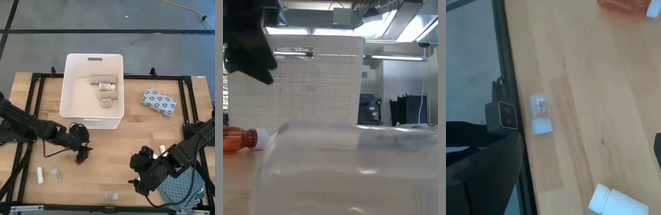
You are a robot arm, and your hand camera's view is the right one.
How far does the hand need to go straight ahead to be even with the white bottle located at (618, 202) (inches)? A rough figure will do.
Looks like 4 in.
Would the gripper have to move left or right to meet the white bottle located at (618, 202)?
The white bottle located at (618, 202)? right.
